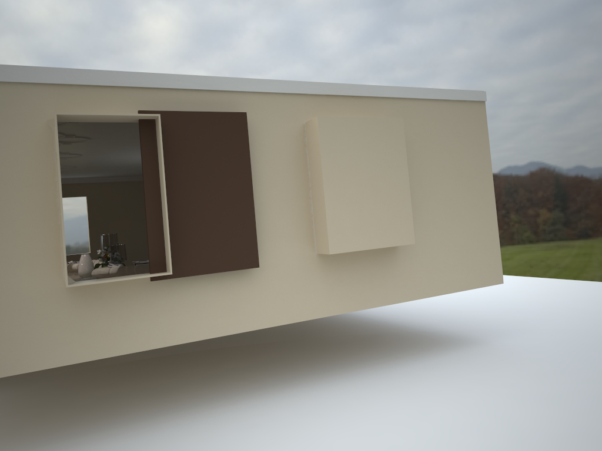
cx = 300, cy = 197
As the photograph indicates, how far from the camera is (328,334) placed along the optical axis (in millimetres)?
7693

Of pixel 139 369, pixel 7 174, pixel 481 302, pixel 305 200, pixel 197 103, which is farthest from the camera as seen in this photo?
pixel 481 302

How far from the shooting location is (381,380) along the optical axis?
5.38m

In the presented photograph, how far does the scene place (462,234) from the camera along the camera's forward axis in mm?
6210

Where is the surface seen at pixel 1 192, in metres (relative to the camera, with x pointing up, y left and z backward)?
(0.04, 2.35, -4.09)

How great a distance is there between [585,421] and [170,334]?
3.42 meters

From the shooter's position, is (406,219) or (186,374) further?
(186,374)

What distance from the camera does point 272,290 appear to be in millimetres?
5058

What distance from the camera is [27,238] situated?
4.14 meters

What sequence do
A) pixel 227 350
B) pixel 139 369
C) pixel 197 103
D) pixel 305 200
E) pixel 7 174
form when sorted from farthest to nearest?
pixel 227 350 → pixel 139 369 → pixel 305 200 → pixel 197 103 → pixel 7 174

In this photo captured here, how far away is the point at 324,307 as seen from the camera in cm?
530

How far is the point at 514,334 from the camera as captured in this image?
6.76 meters

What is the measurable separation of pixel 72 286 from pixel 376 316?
18.4 ft

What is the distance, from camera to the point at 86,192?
12.2 metres

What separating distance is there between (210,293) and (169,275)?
0.47 meters

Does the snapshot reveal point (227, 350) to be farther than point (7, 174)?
Yes

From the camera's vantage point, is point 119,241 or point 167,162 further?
point 119,241

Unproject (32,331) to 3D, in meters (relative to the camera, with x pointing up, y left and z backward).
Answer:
(-1.06, 2.12, -4.11)

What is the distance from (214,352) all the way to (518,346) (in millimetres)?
3929

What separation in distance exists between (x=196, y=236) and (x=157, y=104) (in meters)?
1.24

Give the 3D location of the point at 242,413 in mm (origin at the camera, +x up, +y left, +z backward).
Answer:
(-1983, 538, -4785)

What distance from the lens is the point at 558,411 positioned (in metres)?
4.20

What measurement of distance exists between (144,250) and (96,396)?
7281 millimetres
